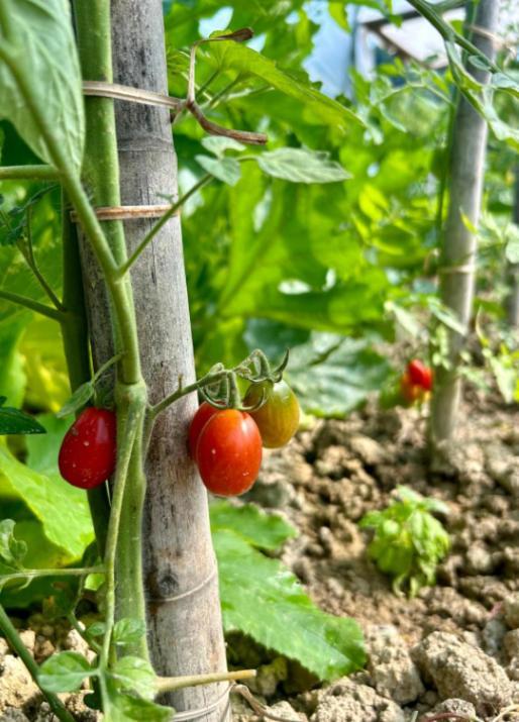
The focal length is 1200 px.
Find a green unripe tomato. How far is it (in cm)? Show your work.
Position in the image: (274, 412)
Edges: (266, 381), (283, 445)
Span in pixels = sqrt((283 - 266)^2 + (445 - 381)^2) = 66 px
Real span ≈ 3.2 cm
Depth = focal length * real span / span in pixels = 1200 * 3.2 / 66 = 58.2 cm
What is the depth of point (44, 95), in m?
0.405
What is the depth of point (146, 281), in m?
0.542
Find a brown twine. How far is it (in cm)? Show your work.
Position in the image: (128, 212)
Edges: (71, 215), (180, 210)
Span in pixels = sqrt((180 - 71)^2 + (215 - 210)^2) = 109 px
Real span ≈ 4.7 cm
Depth = focal length * real span / span in pixels = 1200 * 4.7 / 109 = 51.7 cm
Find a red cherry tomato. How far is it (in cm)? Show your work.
Position in the image: (89, 448)
Edges: (78, 486), (101, 409)
Span in pixels = sqrt((101 - 78)^2 + (486 - 409)^2) = 80 px
Real span ≈ 3.5 cm
Depth = focal length * real span / span in pixels = 1200 * 3.5 / 80 = 52.5 cm
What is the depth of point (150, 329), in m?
0.546
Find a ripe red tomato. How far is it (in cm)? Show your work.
Position in the image: (229, 452)
Edges: (226, 496), (231, 409)
Span in pixels = sqrt((231 - 226)^2 + (496 - 409)^2) = 87 px
Real span ≈ 3.9 cm
Depth = focal length * real span / span in pixels = 1200 * 3.9 / 87 = 53.8 cm
